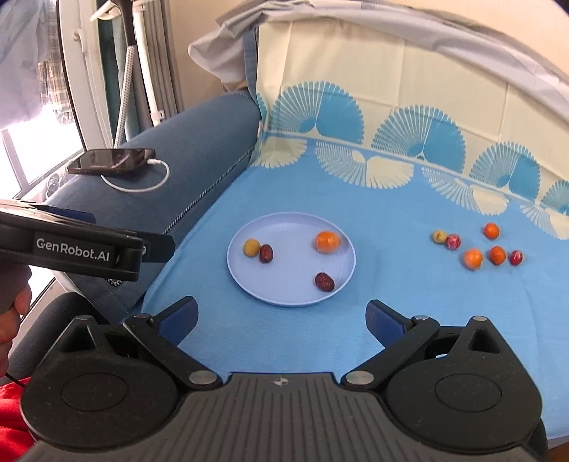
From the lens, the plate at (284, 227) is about 47.5 centimetres away.
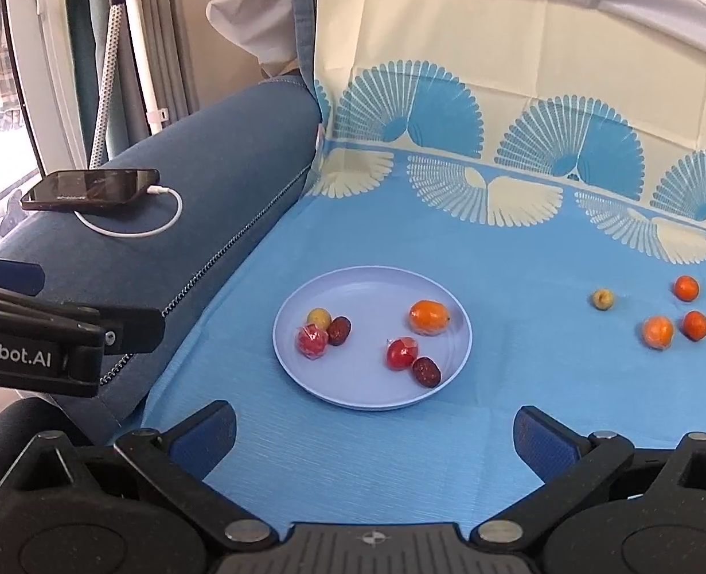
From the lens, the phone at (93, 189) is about 38.1 centimetres away.
